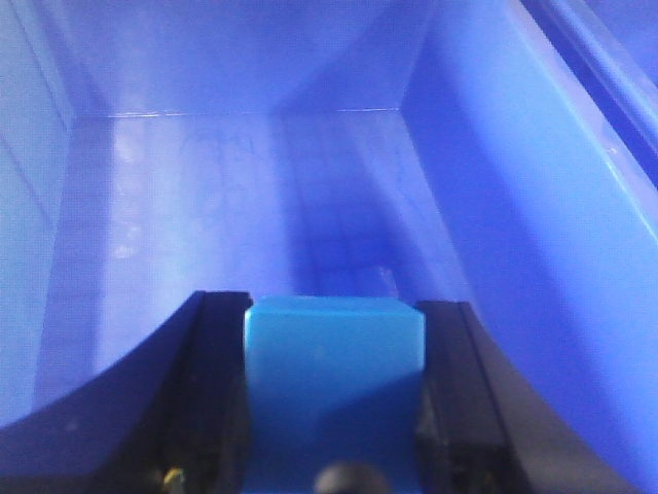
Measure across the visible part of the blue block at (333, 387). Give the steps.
True size ~ 2.9 cm
Edges: (333, 461), (334, 297)
Apparent size = sqrt((334 - 333)**2 + (461 - 297)**2) = 164 px
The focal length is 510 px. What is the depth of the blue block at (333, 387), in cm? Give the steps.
Distance = focal length * true size / apparent size = 510 * 2.9 / 164 = 9.0 cm
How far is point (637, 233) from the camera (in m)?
0.236
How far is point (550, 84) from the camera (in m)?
0.288
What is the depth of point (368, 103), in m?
0.491
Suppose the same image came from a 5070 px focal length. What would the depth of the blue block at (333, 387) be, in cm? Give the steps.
Distance = focal length * true size / apparent size = 5070 * 2.9 / 164 = 89.7 cm
